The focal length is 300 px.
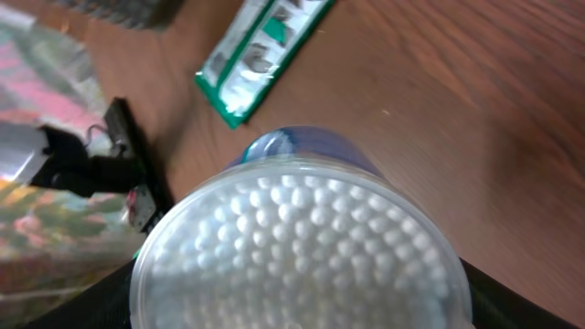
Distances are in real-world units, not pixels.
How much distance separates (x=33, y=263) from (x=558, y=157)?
1.89 metres

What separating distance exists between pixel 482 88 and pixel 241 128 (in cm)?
28.2

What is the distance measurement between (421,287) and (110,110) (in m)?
0.69

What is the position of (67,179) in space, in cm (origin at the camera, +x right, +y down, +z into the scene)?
(-31.1, 2.3, 41.1)

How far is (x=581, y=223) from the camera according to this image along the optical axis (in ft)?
0.68

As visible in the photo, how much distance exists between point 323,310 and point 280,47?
1.138 feet

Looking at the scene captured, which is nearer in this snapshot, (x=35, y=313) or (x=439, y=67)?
(x=439, y=67)

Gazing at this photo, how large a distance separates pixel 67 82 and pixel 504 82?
1087 millimetres

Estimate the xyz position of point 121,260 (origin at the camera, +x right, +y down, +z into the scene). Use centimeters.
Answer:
(-101.4, 58.2, 177.0)

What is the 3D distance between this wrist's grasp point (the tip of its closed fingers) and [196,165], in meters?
0.39

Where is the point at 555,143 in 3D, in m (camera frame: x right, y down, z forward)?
(0.199, -0.014, 0.220)

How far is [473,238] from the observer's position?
242 millimetres

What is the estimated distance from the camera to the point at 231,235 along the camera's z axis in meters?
0.07

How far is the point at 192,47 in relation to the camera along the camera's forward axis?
19.89 inches

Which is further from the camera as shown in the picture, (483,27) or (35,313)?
(35,313)

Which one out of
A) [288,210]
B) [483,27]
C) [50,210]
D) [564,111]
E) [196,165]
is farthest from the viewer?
[50,210]

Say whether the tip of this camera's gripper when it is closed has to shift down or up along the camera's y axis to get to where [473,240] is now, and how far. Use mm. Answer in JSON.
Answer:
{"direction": "down", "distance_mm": 29}

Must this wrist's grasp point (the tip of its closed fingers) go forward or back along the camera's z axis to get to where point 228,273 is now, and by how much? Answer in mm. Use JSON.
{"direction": "back", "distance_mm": 26}

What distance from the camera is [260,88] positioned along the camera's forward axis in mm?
383

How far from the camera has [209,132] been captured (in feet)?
1.48

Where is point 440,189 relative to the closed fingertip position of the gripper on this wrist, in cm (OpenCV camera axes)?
(13.3, -1.2, 16.6)

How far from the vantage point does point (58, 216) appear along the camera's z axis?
1305 mm

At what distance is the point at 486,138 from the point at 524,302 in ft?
0.73

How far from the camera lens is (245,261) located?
0.07 metres

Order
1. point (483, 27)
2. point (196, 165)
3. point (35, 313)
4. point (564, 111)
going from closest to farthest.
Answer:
point (564, 111), point (483, 27), point (196, 165), point (35, 313)

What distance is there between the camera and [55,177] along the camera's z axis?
398 millimetres

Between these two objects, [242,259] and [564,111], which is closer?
[242,259]
